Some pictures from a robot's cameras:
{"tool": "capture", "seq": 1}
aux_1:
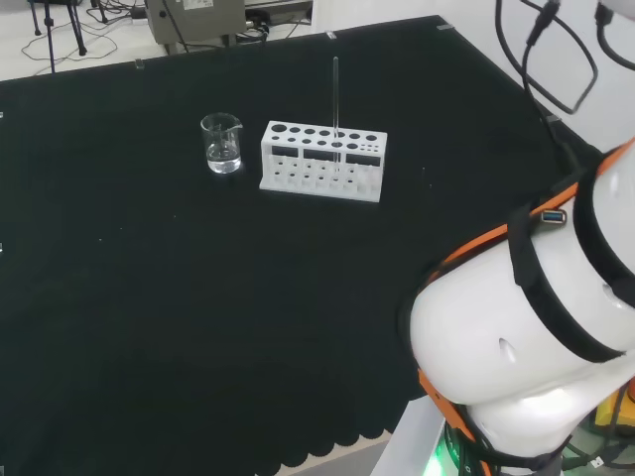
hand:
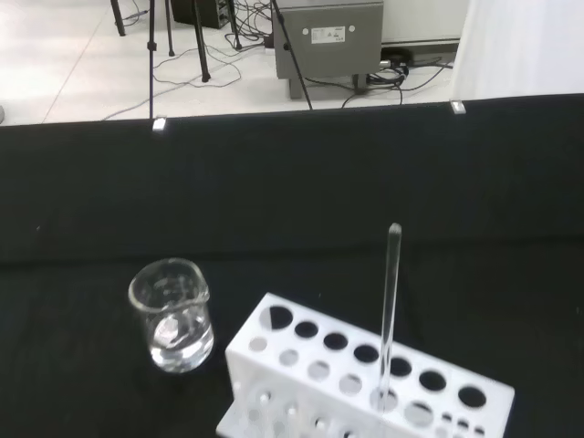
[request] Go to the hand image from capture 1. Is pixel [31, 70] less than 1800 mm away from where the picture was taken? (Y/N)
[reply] N
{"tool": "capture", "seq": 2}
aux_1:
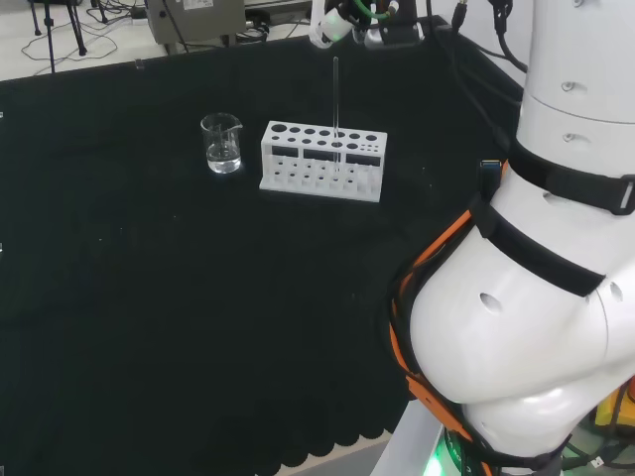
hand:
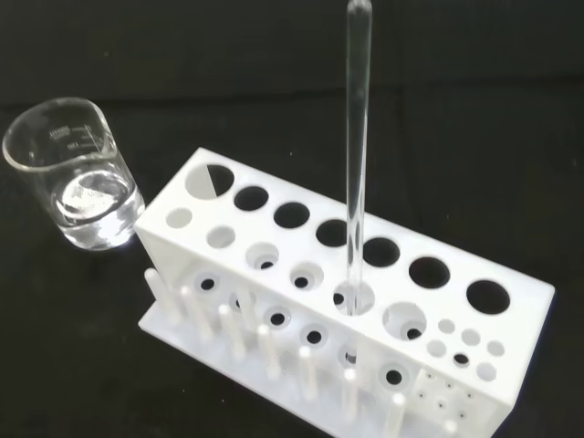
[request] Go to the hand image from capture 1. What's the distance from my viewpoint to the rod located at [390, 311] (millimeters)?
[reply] 390 mm
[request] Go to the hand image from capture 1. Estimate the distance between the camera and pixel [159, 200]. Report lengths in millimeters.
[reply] 783 mm
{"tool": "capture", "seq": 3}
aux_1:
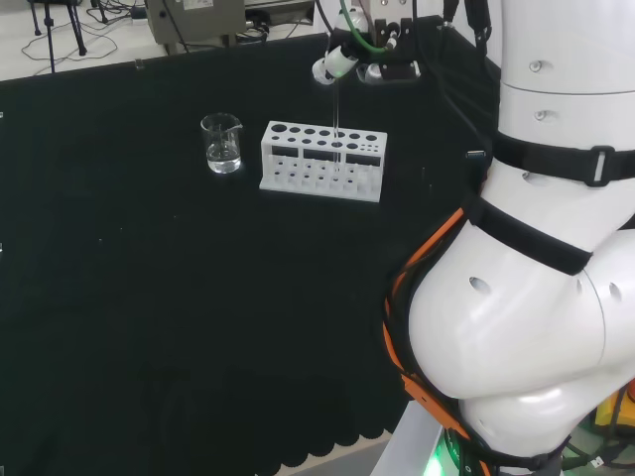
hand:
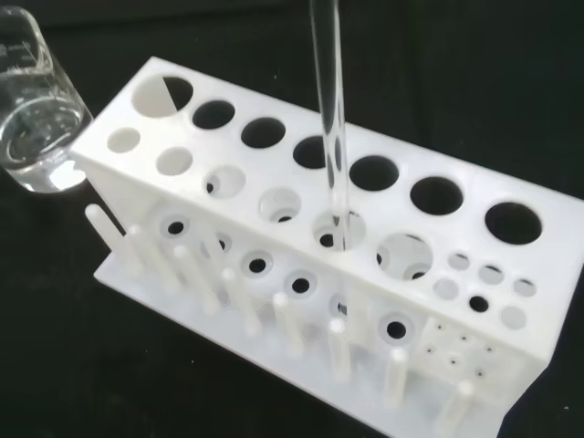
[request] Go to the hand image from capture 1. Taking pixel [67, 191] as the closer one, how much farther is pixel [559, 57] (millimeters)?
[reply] 478 mm
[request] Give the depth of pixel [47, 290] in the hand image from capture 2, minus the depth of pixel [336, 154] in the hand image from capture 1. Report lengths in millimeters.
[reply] -441 mm
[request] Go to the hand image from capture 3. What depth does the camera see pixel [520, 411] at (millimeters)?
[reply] 267 mm
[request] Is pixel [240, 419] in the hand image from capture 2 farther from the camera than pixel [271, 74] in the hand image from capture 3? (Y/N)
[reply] N
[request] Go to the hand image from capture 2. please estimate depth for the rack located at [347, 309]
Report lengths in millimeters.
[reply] 293 mm
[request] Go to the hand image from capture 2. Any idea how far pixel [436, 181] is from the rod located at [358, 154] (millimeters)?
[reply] 242 mm
